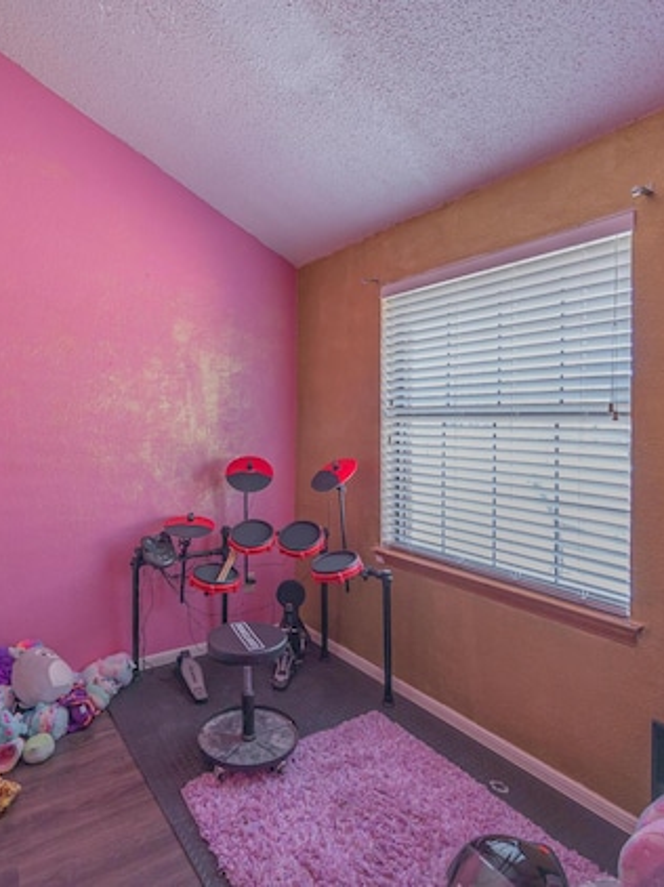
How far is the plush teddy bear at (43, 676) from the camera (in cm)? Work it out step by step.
Opposite edges: (10, 676), (76, 676)
Physical span ≈ 29.1 cm
Apparent span = 76 - 10 = 66 px
Focal length ≈ 510 px
Depth = focal length · physical span / apparent span = 510 · 29.1 / 66 = 224.9 cm
